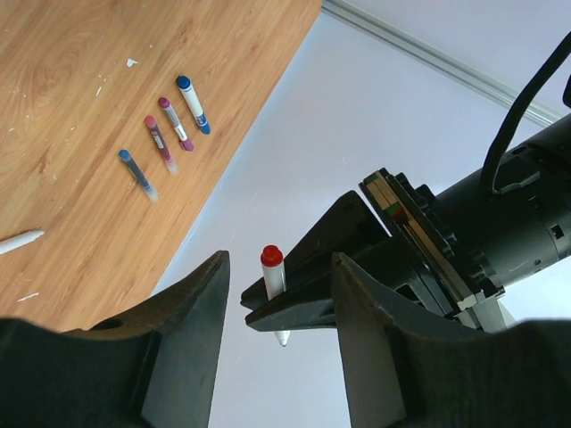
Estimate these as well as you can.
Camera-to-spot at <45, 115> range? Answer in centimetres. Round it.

It's about 25 centimeters away.

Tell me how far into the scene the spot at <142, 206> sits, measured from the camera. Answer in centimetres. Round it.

I'd say 48 centimeters.

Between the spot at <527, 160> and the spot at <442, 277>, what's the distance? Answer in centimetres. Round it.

About 7 centimeters apart.

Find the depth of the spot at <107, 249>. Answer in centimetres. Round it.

45 centimeters or so.

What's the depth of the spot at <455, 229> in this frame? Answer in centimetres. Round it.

That's 16 centimeters.

